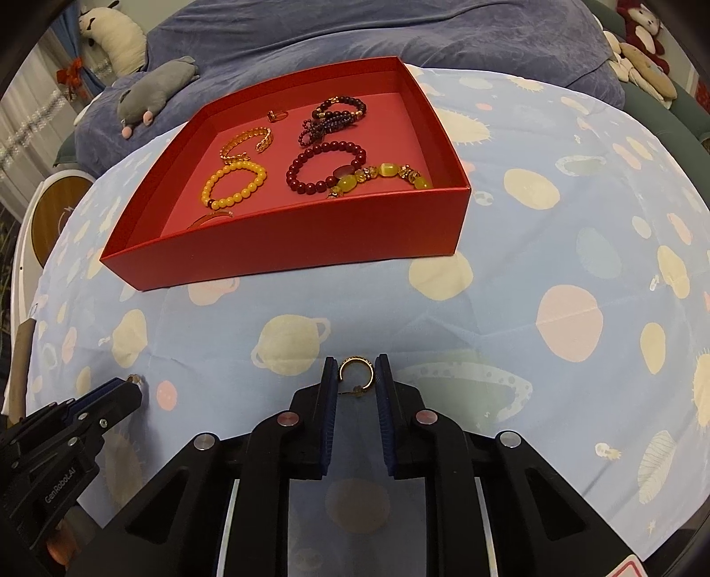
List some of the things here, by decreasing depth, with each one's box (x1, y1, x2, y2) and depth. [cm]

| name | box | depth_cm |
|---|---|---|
| gold ring | [267, 110, 288, 123] | 25.3 |
| gold bracelet | [220, 127, 273, 165] | 23.1 |
| yellow stone bracelet | [201, 161, 267, 210] | 19.7 |
| dark red bead bracelet | [286, 141, 367, 195] | 19.1 |
| gold bracelet | [327, 163, 432, 198] | 17.6 |
| red box | [101, 57, 470, 290] | 12.7 |

